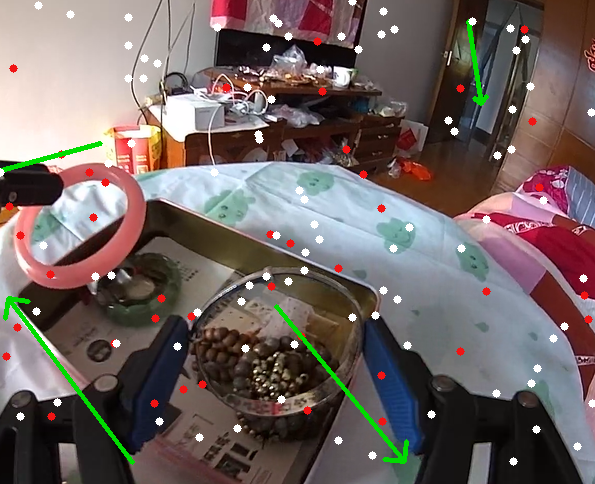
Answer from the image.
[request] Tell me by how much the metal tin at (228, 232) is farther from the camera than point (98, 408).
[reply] approximately 0.17 meters
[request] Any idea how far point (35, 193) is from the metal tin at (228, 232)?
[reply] approximately 0.14 meters
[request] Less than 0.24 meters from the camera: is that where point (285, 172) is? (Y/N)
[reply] N
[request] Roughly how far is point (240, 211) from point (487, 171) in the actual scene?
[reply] approximately 3.47 meters
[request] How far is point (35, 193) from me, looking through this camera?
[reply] approximately 0.12 meters
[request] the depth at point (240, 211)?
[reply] approximately 0.32 meters
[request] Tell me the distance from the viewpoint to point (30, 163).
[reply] approximately 0.12 meters
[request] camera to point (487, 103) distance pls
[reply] approximately 3.85 meters
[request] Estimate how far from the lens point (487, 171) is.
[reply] approximately 2.93 meters
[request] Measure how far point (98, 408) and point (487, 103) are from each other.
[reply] approximately 5.28 meters
